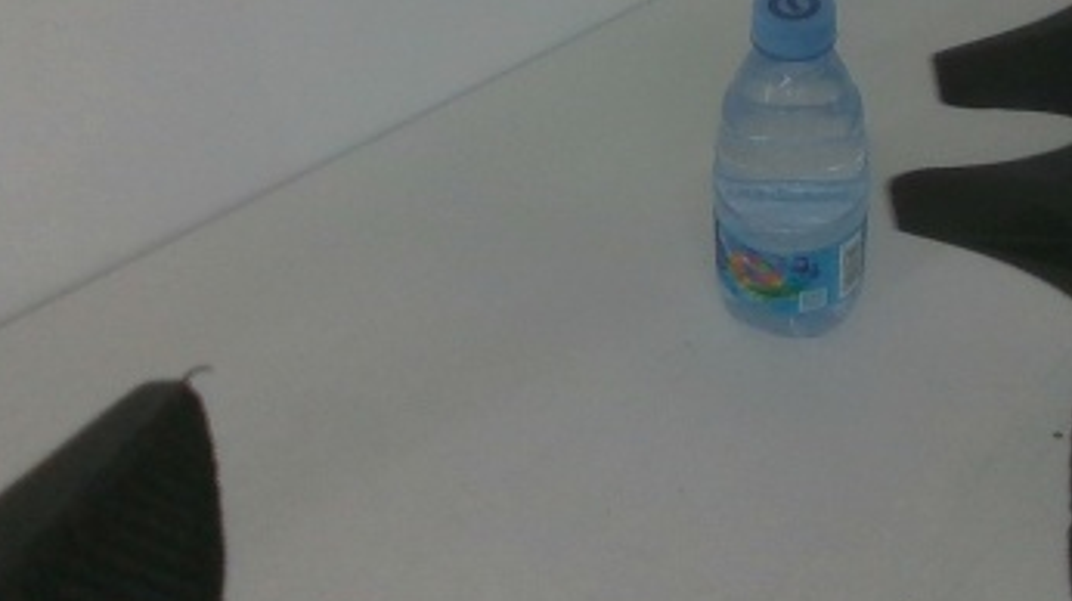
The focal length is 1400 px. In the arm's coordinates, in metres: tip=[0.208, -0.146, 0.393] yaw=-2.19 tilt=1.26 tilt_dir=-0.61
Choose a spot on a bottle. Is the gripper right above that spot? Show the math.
Bottle: pixel (791, 199)
Going straight down, the gripper lands: below the picture
Gap right in the picture ≈ 0.054 m
Gap up in the picture ≈ 0.314 m
Picture right, in the arm's axes = (cos(yaw), sin(yaw)) = (cos(-2.19), sin(-2.19)) = (-0.580, -0.814)
Picture up, in the arm's axes = (-sin(yaw), cos(yaw)) = (0.814, -0.580)
Move = gap right × picture right + gap up × picture up = 0.054 × (-0.580, -0.814) + 0.314 × (0.814, -0.580) = (0.224, -0.226) m
New position = tip + move = (0.208, -0.146) + (0.224, -0.226) = (0.432, -0.372) m
Length of the move = √(0.224² + (-0.226)²) = 0.318 m
Lined up (within 0.02 m)? 0.318 ≥ 0.02, so no
